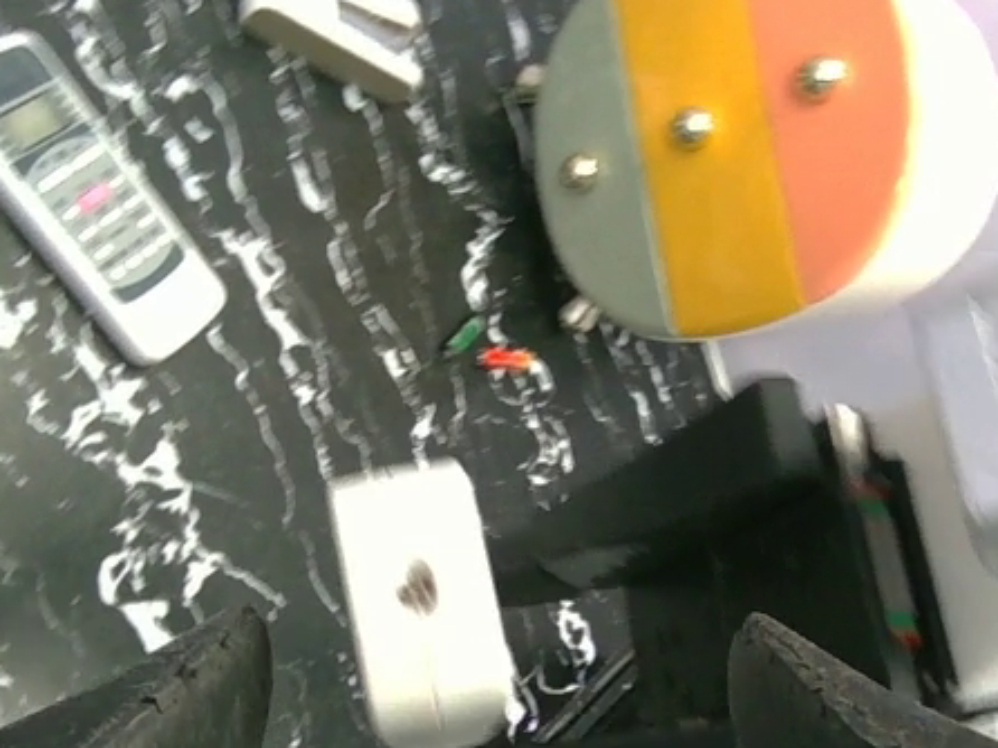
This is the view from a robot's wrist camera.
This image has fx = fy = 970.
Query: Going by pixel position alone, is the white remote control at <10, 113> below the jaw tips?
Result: no
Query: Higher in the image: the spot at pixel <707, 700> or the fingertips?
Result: the fingertips
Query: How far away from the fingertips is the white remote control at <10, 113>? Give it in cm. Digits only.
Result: 34.4
